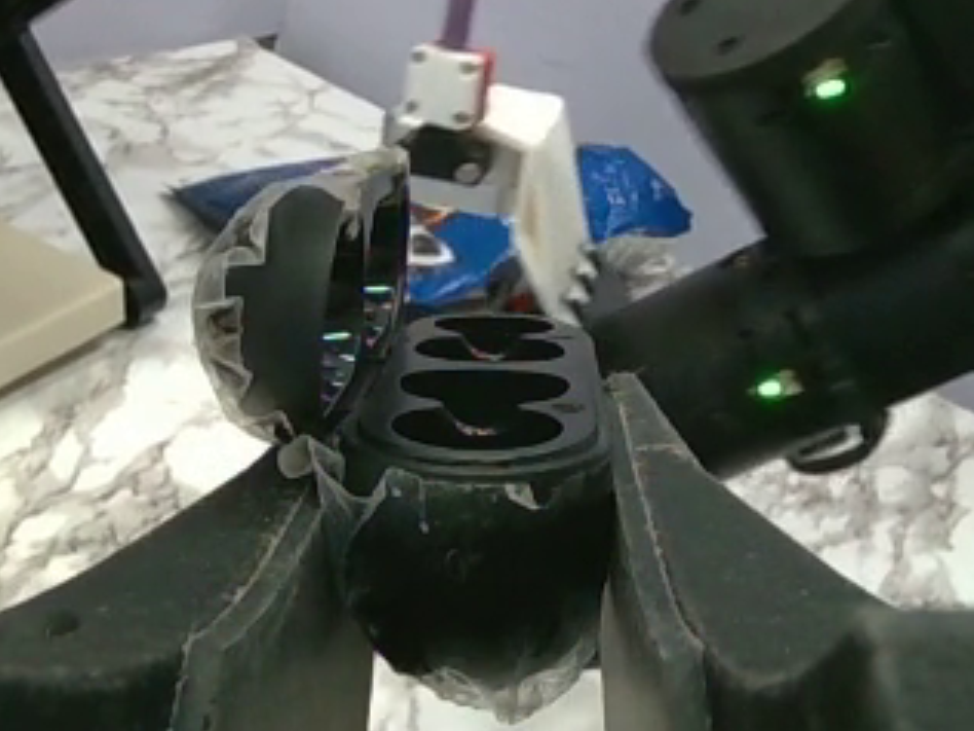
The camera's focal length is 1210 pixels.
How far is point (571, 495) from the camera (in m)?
0.101
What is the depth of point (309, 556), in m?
0.090
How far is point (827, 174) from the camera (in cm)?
27.5
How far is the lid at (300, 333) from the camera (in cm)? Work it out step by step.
Physical size ≈ 2.3 cm
Opposite edges: (300, 180), (300, 433)
Size in pixels = 433 − 180 = 253 px
Distance = focal length × physical size / size in pixels = 1210 × 2.3 / 253 = 11.0 cm
